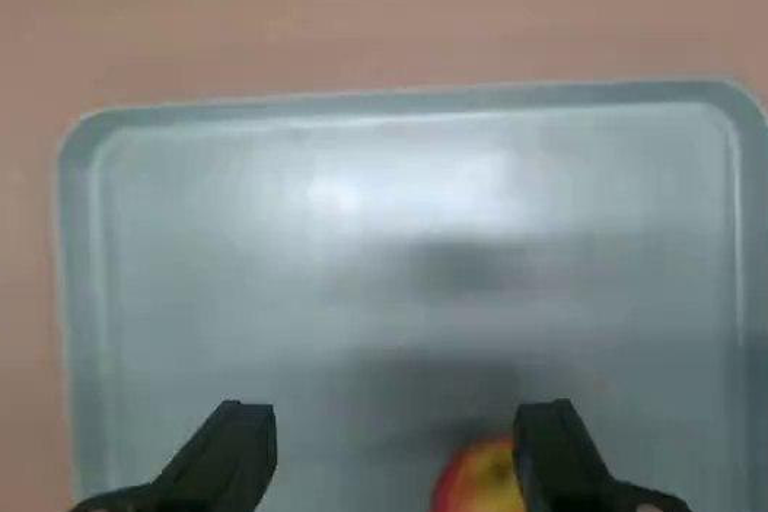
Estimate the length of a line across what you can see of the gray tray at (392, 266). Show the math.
True size ≈ 20.2 cm
Edge pixels: (410, 92), (430, 489)
Size in pixels = √((430 - 410)² + (489 - 92)²) = 398 px
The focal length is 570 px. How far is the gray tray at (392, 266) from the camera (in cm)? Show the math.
Depth = focal length × true size / size in pixels = 570 × 20.2 / 398 = 28.9 cm
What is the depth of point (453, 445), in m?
0.29
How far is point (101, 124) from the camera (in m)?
0.29
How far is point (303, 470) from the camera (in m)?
0.29
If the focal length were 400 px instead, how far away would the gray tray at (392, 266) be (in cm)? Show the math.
Depth = focal length × true size / size in pixels = 400 × 20.2 / 398 = 20.3 cm
